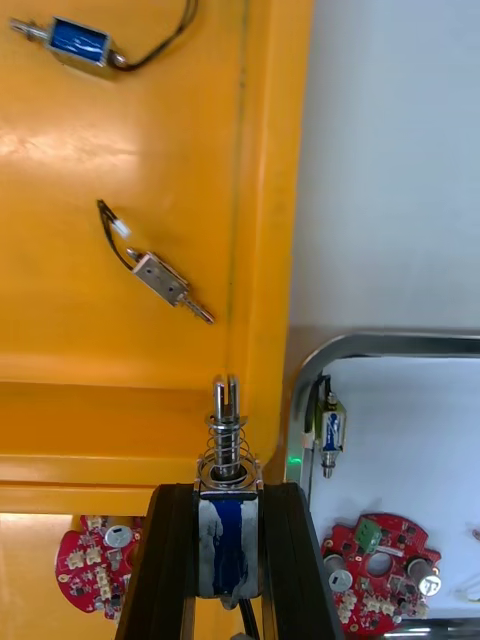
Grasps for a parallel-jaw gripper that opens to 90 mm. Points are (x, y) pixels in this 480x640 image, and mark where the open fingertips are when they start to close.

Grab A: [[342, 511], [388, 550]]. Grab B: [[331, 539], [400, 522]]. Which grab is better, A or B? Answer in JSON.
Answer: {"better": "A", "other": "slips"}

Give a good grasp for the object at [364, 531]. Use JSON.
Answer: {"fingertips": [[348, 519], [381, 543]]}

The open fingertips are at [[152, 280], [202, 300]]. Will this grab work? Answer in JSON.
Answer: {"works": false, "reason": "too_narrow"}

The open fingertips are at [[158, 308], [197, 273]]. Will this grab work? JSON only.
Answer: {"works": true}

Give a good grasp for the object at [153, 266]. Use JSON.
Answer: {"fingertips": [[157, 313], [200, 267]]}

